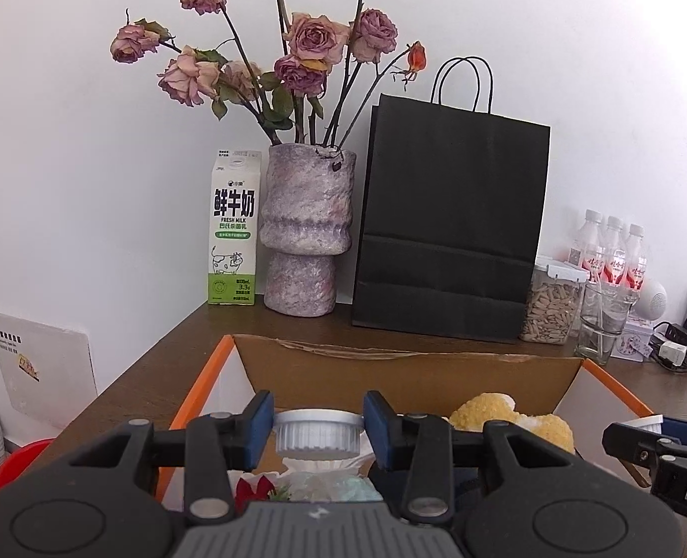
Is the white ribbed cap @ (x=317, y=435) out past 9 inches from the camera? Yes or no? no
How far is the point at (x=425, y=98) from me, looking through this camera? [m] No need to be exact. 0.54 meters
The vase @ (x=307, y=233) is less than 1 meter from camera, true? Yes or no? yes
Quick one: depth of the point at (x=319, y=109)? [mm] 432 millimeters
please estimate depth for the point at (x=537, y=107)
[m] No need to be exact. 0.54 meters
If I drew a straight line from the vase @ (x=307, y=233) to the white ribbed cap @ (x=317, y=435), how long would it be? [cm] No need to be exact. 38 centimeters
